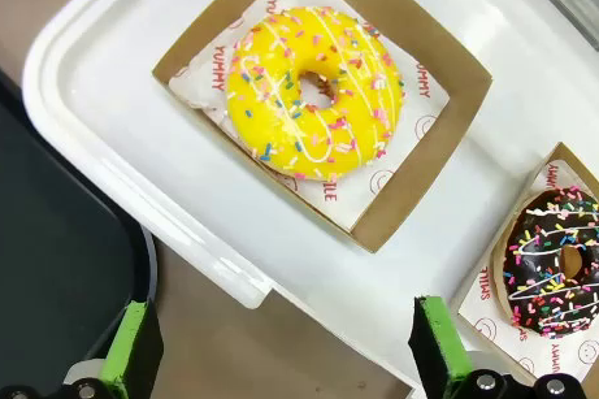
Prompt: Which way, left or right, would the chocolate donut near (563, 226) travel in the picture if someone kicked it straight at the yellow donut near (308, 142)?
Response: Left.

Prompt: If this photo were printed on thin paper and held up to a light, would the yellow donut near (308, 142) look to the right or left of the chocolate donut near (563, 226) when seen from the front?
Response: Left.

